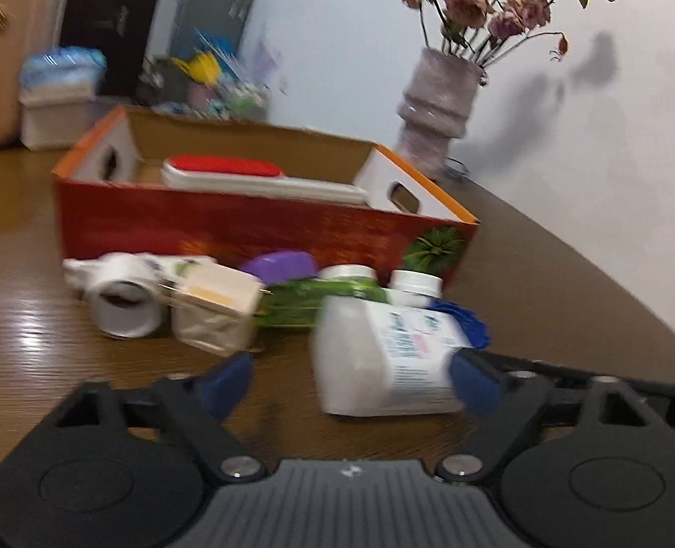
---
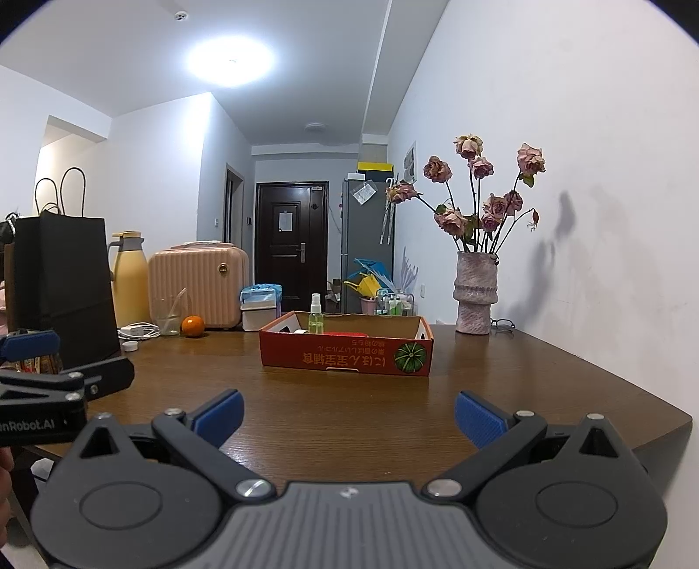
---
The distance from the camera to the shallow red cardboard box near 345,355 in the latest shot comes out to 58.9 cm.
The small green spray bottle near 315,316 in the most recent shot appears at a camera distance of 69.9 cm.
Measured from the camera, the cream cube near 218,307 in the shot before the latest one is 18.8 cm away.
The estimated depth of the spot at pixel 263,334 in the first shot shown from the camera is 23.1 cm.
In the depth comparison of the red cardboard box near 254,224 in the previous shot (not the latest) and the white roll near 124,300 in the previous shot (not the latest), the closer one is the white roll.
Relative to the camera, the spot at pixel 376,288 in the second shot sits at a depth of 299.5 cm.
